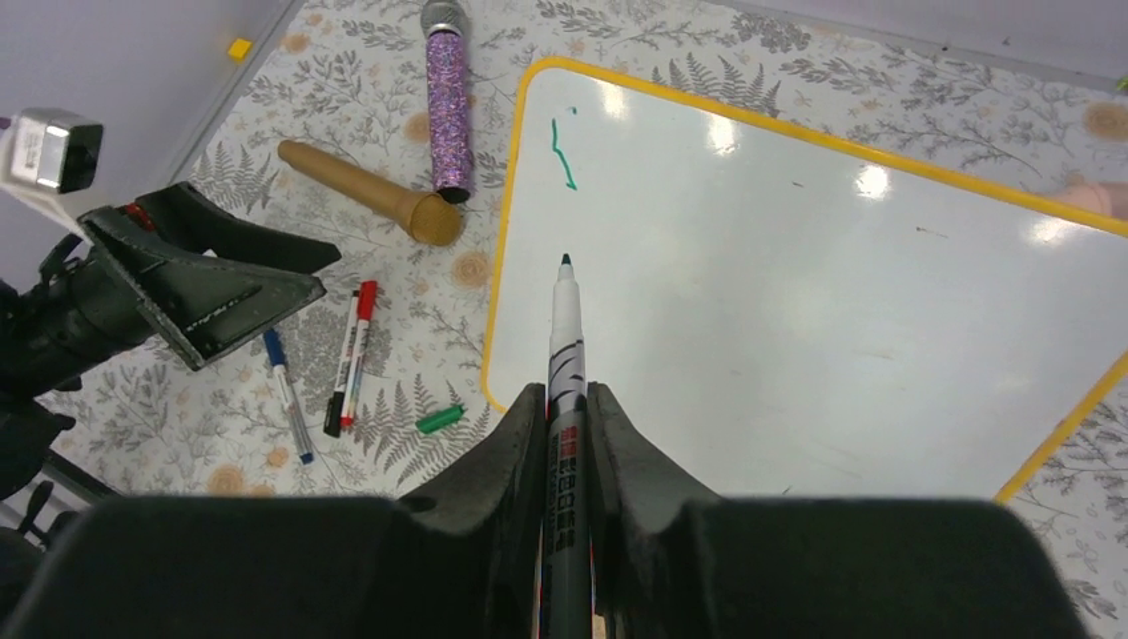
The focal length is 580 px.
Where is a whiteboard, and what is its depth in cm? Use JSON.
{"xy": [855, 325], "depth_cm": 32.2}
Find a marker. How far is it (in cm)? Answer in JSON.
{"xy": [565, 546], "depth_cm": 10.2}
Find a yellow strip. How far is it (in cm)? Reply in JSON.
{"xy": [961, 180], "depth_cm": 27.2}
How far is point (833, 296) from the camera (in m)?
0.32
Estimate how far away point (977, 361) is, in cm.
30.1
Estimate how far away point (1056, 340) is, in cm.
28.0
